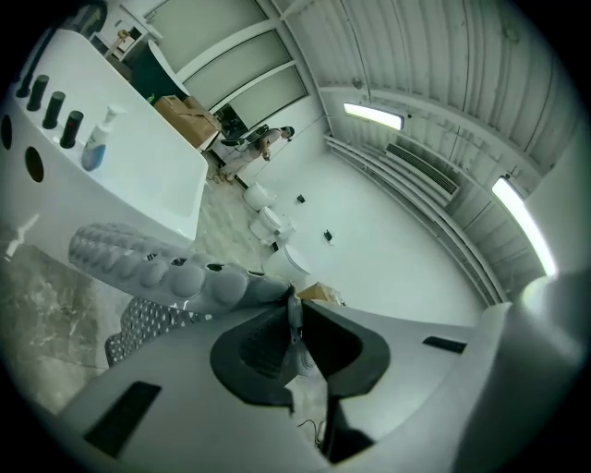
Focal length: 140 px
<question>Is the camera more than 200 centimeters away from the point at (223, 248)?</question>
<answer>No.</answer>
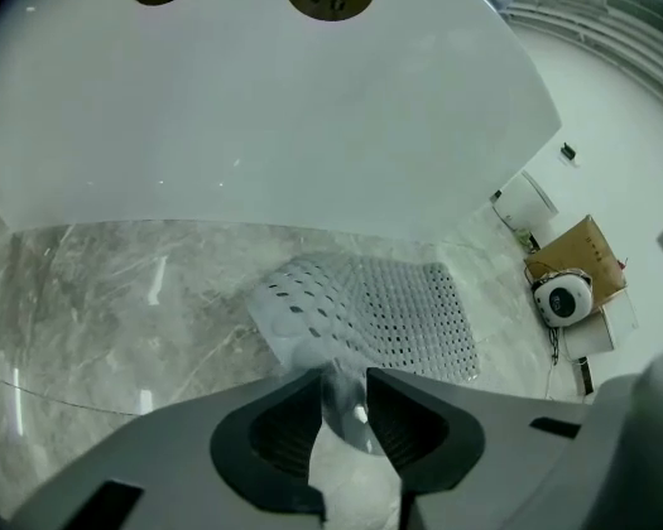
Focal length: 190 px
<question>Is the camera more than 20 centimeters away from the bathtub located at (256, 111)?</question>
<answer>Yes.</answer>
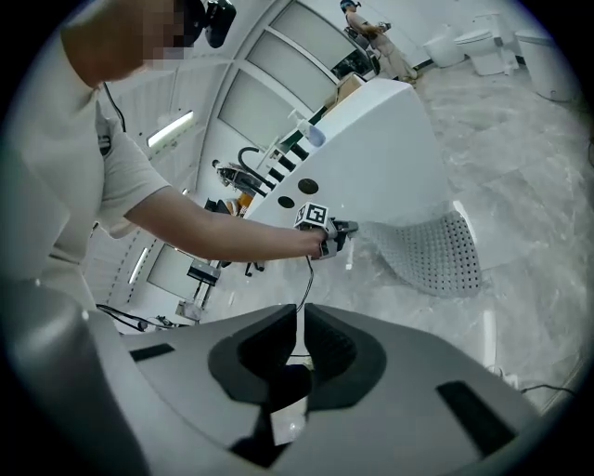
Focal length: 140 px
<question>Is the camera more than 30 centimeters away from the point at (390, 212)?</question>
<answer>Yes.</answer>
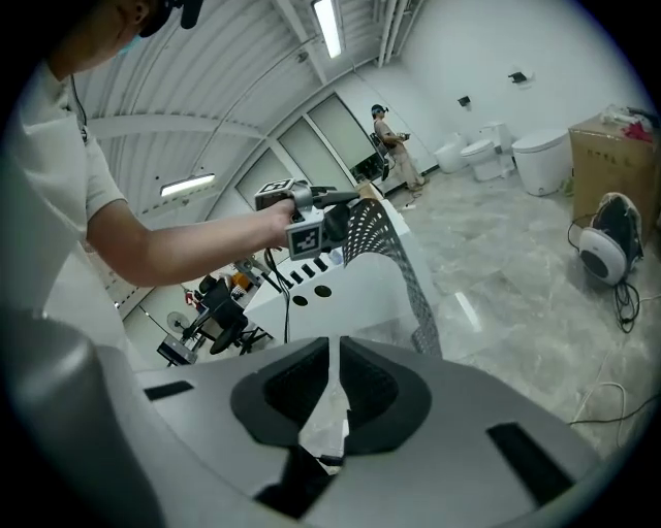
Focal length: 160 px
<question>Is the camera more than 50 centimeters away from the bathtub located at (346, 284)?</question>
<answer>Yes.</answer>
